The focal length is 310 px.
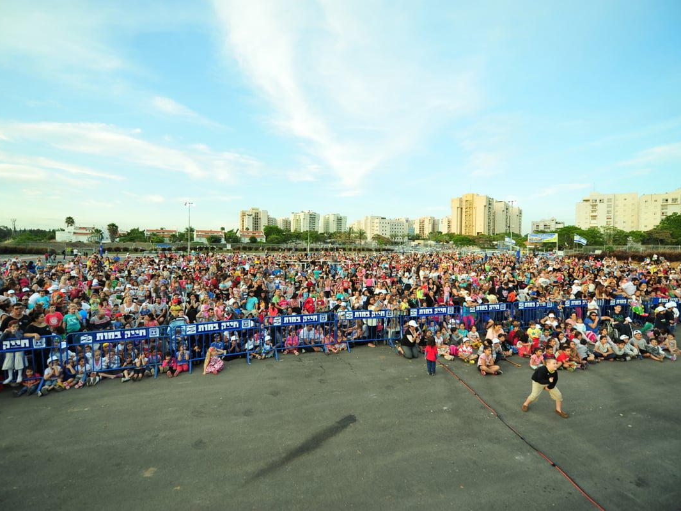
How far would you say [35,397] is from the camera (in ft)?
21.4

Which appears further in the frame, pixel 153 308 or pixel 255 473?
pixel 153 308

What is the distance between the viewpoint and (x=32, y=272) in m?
17.9

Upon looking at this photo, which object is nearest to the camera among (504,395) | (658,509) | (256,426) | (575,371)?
(658,509)

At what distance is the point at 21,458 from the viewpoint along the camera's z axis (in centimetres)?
470

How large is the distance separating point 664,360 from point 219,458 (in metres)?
12.3

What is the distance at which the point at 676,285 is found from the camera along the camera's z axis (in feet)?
52.8

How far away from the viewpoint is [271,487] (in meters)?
4.26

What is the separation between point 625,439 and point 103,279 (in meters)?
19.7

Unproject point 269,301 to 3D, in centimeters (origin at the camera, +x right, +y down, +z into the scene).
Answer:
(-317, 208, 1385)

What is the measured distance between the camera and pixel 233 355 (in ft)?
29.1

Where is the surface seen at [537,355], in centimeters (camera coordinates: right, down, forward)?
(540, 277, 858)

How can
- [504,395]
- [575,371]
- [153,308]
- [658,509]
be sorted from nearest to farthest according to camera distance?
[658,509] < [504,395] < [575,371] < [153,308]

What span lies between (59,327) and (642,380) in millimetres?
15105

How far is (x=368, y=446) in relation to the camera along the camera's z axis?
5.16 meters

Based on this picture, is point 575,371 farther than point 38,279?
No

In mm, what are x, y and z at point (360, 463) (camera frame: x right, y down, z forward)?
(299, 3184, 4740)

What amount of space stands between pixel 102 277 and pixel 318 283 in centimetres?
1110

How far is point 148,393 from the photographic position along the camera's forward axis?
271 inches

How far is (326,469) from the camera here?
4.60m

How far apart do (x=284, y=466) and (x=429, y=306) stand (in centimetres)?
827

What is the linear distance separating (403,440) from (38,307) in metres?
8.67

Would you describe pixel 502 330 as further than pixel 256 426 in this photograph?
Yes
